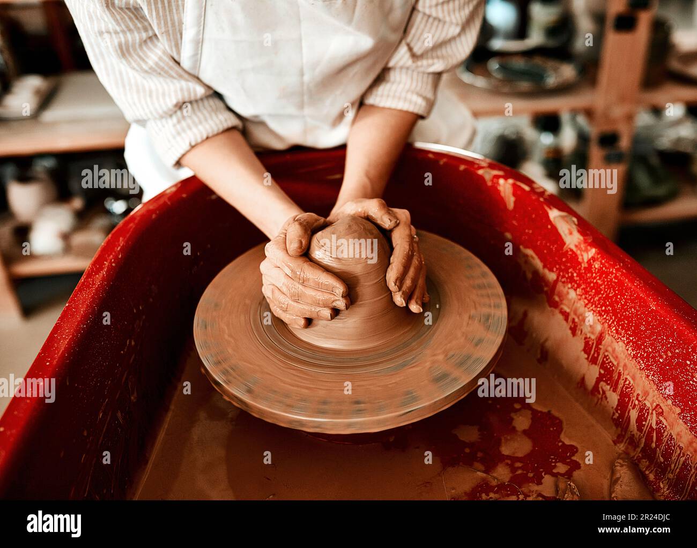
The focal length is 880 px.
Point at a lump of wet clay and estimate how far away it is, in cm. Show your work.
Position in the image: (364, 285)
Edge pixels: (346, 216), (366, 347)
Apparent span = sqrt((366 - 346)**2 + (347 - 216)**2) = 133 px
Real span ~ 13.8 cm
Distance = focal length * real span / apparent span = 880 * 13.8 / 133 = 91.3 cm
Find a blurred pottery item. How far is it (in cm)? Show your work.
Position in the image: (520, 73)
Edge pixels: (457, 73), (580, 74)
Apparent span = sqrt((580 - 457)**2 + (74 - 73)**2) = 123 px
Real span ~ 22.4 cm
Distance = focal length * real span / apparent span = 880 * 22.4 / 123 = 160.3 cm
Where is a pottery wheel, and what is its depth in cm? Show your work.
Position in the image: (344, 357)
Edge pixels: (200, 355), (505, 325)
Apparent span = sqrt((505 - 200)**2 + (355 - 325)**2) = 306 px
Real span ~ 32.1 cm
Distance = focal length * real span / apparent span = 880 * 32.1 / 306 = 92.3 cm
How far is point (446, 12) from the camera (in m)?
1.078
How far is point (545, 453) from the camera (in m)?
0.916
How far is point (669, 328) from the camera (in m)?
0.855
